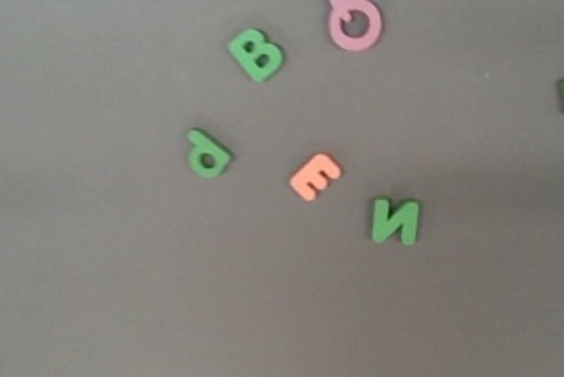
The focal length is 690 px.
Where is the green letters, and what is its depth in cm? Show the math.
Location: (255, 57)
Opposite edges: (238, 36), (274, 72)
Span in the image = sqrt((274 - 238)**2 + (72 - 36)**2) = 51 px
True span ~ 3.2 cm
Distance = focal length * true span / span in the image = 690 * 3.2 / 51 = 43.3 cm
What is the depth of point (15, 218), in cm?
49.7
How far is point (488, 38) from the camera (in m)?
0.44
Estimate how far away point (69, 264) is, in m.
0.51
